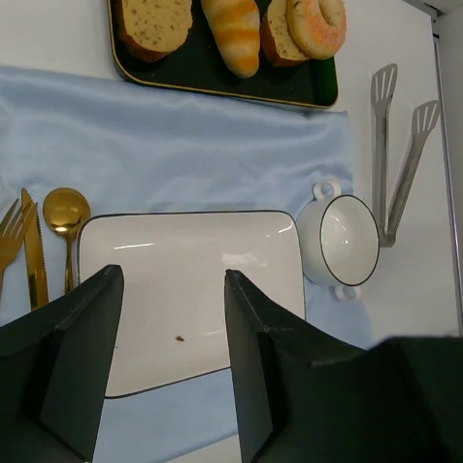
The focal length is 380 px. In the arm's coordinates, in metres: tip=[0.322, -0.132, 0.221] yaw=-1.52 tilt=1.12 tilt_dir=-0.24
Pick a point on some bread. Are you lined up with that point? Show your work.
Bread: pixel (154, 23)
Going straight down, the gripper lands at: (58, 284)
Offset right in the image ≈ 0.068 m
Offset up in the image ≈ 0.248 m
Image right, in the arm's axes = (cos(yaw), sin(yaw)) = (cos(-1.52), sin(-1.52)) = (0.051, -0.999)
Image up, in the arm's axes = (-sin(yaw), cos(yaw)) = (0.999, 0.051)
Move = offset right × image right + offset up × image up = 0.068 × (0.051, -0.999) + 0.248 × (0.999, 0.051) = (0.251, -0.055) m
New position = tip + move = (0.322, -0.132) + (0.251, -0.055) = (0.573, -0.187) m
Length of the move = √(0.251² + (-0.055)²) = 0.257 m
Lined up (within 0.02 m)? 0.257 ≥ 0.02, so no
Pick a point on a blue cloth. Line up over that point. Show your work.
Blue cloth: pixel (142, 149)
Going straight down, the gripper lands at: (58, 284)
Offset right in the image ≈ 0.070 m
Offset up in the image ≈ 0.129 m
Image right, in the arm's axes = (cos(yaw), sin(yaw)) = (cos(-1.52), sin(-1.52)) = (0.051, -0.999)
Image up, in the arm's axes = (-sin(yaw), cos(yaw)) = (0.999, 0.051)
Move = offset right × image right + offset up × image up = 0.070 × (0.051, -0.999) + 0.129 × (0.999, 0.051) = (0.132, -0.063) m
New position = tip + move = (0.322, -0.132) + (0.132, -0.063) = (0.454, -0.195) m
Length of the move = √(0.132² + (-0.063)²) = 0.146 m
Lined up before moving (within 0.02 m)? 0.146 ≥ 0.02, so no
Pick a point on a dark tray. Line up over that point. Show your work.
Dark tray: pixel (196, 67)
Going straight down, the gripper lands at: (58, 284)
Offset right in the image ≈ 0.129 m
Offset up in the image ≈ 0.234 m
Image right, in the arm's axes = (cos(yaw), sin(yaw)) = (cos(-1.52), sin(-1.52)) = (0.051, -0.999)
Image up, in the arm's axes = (-sin(yaw), cos(yaw)) = (0.999, 0.051)
Move = offset right × image right + offset up × image up = 0.129 × (0.051, -0.999) + 0.234 × (0.999, 0.051) = (0.240, -0.117) m
New position = tip + move = (0.322, -0.132) + (0.240, -0.117) = (0.562, -0.249) m
Length of the move = √(0.240² + (-0.117)²) = 0.267 m
Lined up before moving (within 0.02 m)? 0.267 ≥ 0.02, so no
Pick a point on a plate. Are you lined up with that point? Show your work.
Plate: pixel (174, 258)
Going straight down, the gripper lands at: (58, 284)
Offset right in the image ≈ 0.104 m
Offset up in the image ≈ 0.026 m
Image right, in the arm's axes = (cos(yaw), sin(yaw)) = (cos(-1.52), sin(-1.52)) = (0.051, -0.999)
Image up, in the arm's axes = (-sin(yaw), cos(yaw)) = (0.999, 0.051)
Move = offset right × image right + offset up × image up = 0.104 × (0.051, -0.999) + 0.026 × (0.999, 0.051) = (0.031, -0.103) m
New position = tip + move = (0.322, -0.132) + (0.031, -0.103) = (0.353, -0.235) m
Length of the move = √(0.031² + (-0.103)²) = 0.108 m
Lined up (within 0.02 m)? 0.108 ≥ 0.02, so no
